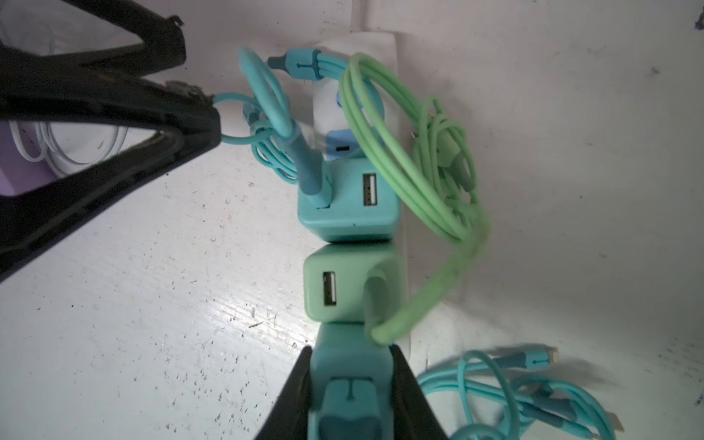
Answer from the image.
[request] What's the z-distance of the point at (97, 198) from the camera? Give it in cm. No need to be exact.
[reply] about 8 cm
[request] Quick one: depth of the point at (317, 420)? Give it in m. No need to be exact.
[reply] about 0.06 m
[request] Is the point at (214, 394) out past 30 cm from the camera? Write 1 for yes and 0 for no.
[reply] 0
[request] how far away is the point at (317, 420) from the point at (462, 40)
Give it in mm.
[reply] about 202 mm
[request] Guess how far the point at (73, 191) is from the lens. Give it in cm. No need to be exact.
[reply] about 7 cm
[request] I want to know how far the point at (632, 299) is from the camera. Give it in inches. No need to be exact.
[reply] about 6 in
